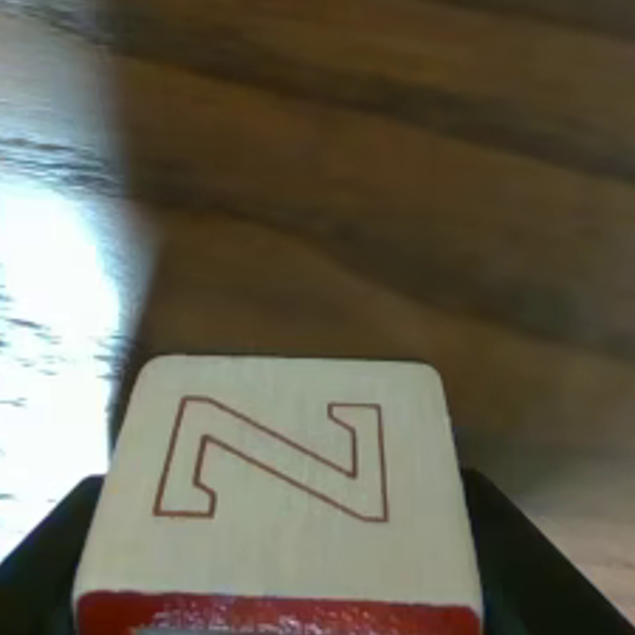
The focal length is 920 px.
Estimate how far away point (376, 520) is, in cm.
7.3
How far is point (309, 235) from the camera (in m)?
0.087
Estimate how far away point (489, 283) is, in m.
0.088
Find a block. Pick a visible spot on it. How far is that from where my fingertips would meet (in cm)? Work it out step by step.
Where the fingertips would meet: at (266, 544), depth ≈ 9.5 cm
Block: at (280, 596), depth ≈ 6.7 cm
Forward = object depth − fingertip depth = 6.7 − 9.5 = -2.8 cm
Right of the fingertips ≈ 0.1 cm
Down from the fingertips ≈ -0.6 cm
Distance = √(forward² + right² + down²) = √((-2.8)² + 0.1² + (-0.6)²) = 2.9 cm
